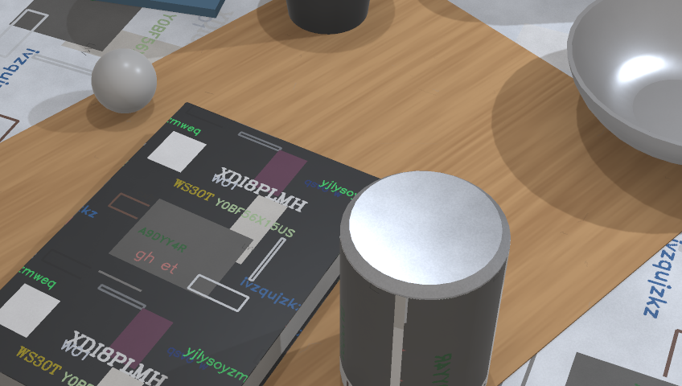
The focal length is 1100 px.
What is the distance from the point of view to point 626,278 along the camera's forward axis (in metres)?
0.598

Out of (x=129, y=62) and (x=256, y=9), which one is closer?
(x=129, y=62)

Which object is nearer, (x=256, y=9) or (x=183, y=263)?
(x=183, y=263)

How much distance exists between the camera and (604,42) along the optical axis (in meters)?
0.699

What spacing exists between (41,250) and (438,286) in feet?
0.774

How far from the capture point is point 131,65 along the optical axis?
26.04 inches

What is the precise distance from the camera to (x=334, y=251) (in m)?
0.580

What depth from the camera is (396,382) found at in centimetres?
49.9

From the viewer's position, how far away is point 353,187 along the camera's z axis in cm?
61.2

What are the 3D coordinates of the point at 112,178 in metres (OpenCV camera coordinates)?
(-0.128, -0.008, 0.616)

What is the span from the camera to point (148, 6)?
763 millimetres

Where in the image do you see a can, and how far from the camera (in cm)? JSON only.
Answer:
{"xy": [421, 281], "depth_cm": 45.3}

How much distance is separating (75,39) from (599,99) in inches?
13.66

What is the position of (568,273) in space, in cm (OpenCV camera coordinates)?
(12.4, 4.4, 59.9)

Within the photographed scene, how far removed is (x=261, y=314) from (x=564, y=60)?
0.295 metres

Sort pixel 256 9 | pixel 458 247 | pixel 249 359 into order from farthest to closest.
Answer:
pixel 256 9 → pixel 249 359 → pixel 458 247

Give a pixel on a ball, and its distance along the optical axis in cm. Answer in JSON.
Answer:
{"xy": [124, 80], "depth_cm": 65.9}

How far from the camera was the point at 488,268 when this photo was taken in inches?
18.10

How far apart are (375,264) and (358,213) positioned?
0.030 meters
